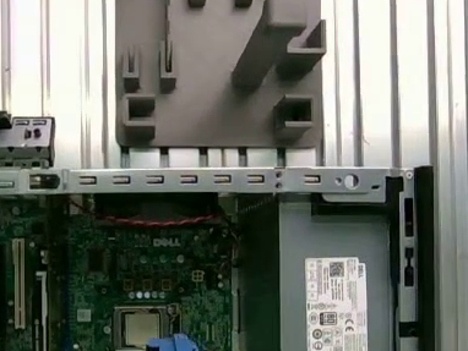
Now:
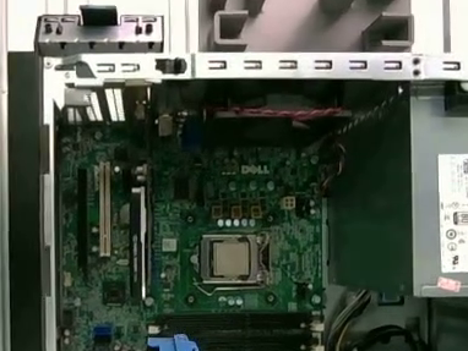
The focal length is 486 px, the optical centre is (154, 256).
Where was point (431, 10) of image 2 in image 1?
[342, 84]
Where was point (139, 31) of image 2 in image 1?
[28, 135]
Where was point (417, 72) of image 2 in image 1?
[278, 185]
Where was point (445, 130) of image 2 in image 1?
[312, 234]
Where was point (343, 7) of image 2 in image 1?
[255, 84]
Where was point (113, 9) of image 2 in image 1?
[3, 114]
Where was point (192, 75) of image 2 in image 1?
[64, 190]
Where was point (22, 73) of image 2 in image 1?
out of view
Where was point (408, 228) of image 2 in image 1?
[278, 326]
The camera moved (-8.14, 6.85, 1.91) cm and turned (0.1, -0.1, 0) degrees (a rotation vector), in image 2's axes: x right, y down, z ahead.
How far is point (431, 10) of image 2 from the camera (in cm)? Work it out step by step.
Match in image 1: (342, 84)
Lens distortion: too large to triangulate
Depth ≈ 47.6 cm
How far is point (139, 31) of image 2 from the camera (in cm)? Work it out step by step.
Match in image 1: (28, 135)
Lens distortion: small
Without the rotation = (28, 135) rotated by (-0.1, 0.1, 0) degrees = (29, 136)
Disparity in x = 29 - 139 = -110 px
Pixels from centre = 29 - 154 = -125 px
Depth = (focal length × move right - pixels from centre × move ahead) / disparity = (486 × (-8.14) - (-125) × 1.91) / (-110) = (-3956.04 - (-238.75)) / (-110) = -3717.29 / (-110) = 33.8 cm
